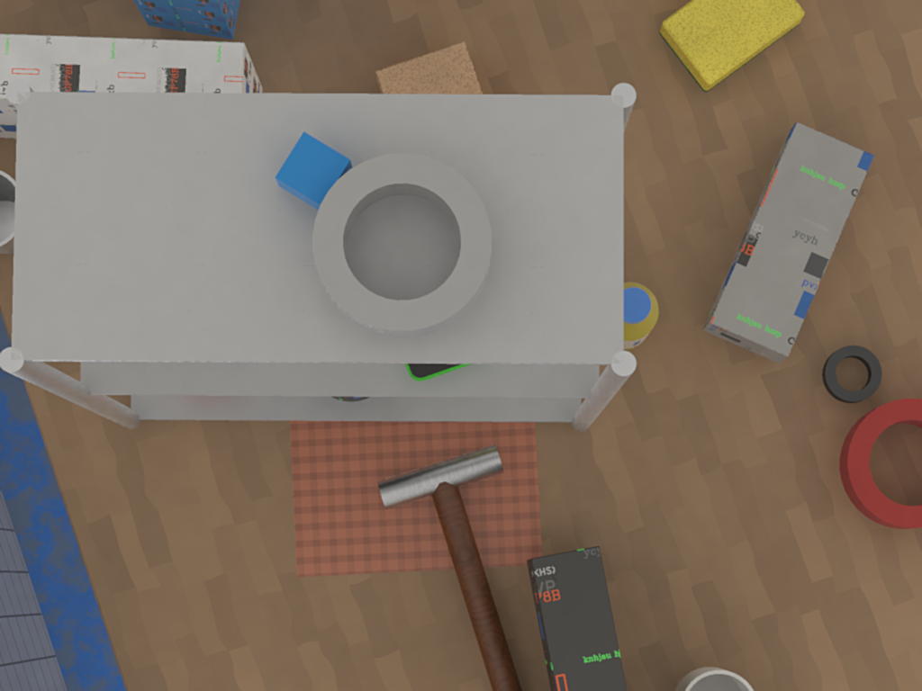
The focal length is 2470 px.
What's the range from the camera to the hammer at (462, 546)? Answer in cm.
218 centimetres
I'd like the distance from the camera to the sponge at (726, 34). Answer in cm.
221 centimetres
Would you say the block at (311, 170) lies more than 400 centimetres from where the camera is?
no
